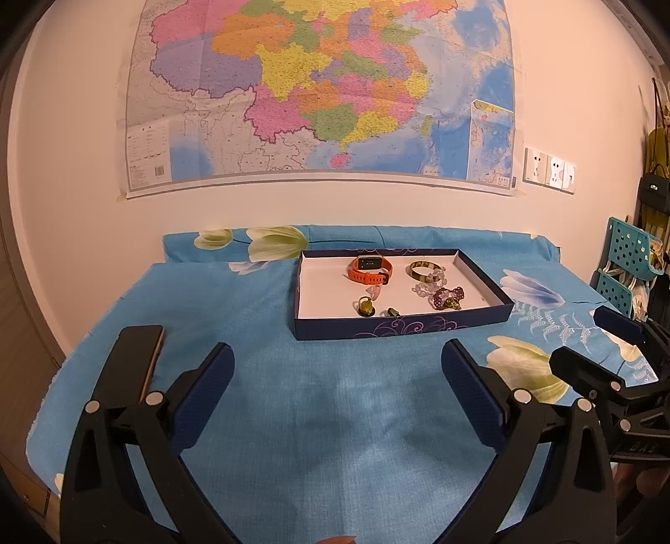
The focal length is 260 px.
Input: Straight-line distance, the map near 318,88 to the dark blue tray near 402,327?
Options: 87.1 cm | 355.9 cm | 176.1 cm | 43.1 cm
Output: 43.1 cm
Input: please estimate depth for the map near 318,88
Options: 60.9 cm | 39.2 cm | 94.5 cm | 25.3 cm
Output: 39.2 cm
Input: Say whether point 478,446 sits closer to the lens than the phone near 147,356 does.
Options: Yes | No
Output: Yes
Input: Say the depth of the dark blue tray near 402,327.
Options: 49.2 cm | 28.9 cm
Output: 28.9 cm
Input: I'd like the distance from the camera to point 301,461.
Options: 52.7 cm | 15.8 cm | 28.9 cm
Output: 15.8 cm
Input: Kindly provide the distance between the phone near 147,356 and point 173,253.
Options: 21.8 cm | 33.0 cm
Output: 33.0 cm
Input: How far is point 429,387 from me, looking through this camera?
Options: 22.6 cm | 13.0 cm
Output: 22.6 cm
